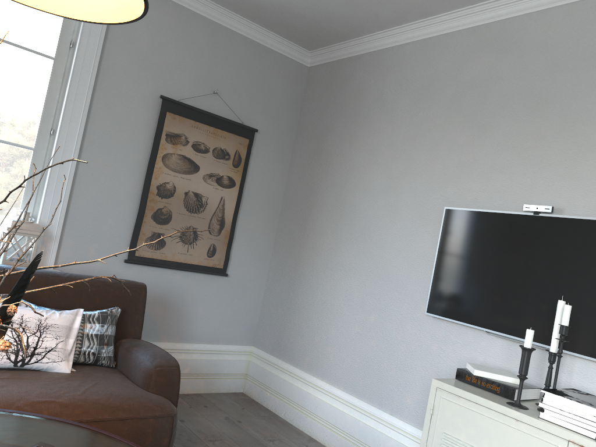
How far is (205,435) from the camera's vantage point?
3045 millimetres

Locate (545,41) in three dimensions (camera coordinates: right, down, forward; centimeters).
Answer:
(127, -92, 265)

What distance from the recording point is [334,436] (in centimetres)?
320

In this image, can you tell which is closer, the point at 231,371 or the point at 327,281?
the point at 327,281

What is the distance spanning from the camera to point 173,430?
2298 mm

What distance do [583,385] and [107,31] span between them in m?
3.23

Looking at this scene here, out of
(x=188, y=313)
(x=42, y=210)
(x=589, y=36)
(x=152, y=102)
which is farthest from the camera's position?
(x=188, y=313)

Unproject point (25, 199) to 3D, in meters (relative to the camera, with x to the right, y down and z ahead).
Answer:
(-1.61, -0.12, 3.06)

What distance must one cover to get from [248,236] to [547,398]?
2.54 m

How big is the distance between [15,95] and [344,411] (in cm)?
272

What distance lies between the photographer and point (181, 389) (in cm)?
370

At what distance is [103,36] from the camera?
3.18 metres

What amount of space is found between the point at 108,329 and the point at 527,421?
6.34ft

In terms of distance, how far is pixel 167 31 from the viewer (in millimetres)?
3465

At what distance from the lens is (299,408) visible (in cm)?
350

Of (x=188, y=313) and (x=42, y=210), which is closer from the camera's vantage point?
(x=42, y=210)

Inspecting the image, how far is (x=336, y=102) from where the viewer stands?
152 inches

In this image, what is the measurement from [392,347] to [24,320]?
6.38 ft

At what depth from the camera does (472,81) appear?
2948mm

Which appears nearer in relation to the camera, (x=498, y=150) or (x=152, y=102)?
(x=498, y=150)

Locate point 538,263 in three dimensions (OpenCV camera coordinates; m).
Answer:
(1.13, 0.20, 2.42)

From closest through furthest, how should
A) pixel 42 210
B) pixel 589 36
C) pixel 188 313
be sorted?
pixel 589 36
pixel 42 210
pixel 188 313

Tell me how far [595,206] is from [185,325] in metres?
2.69
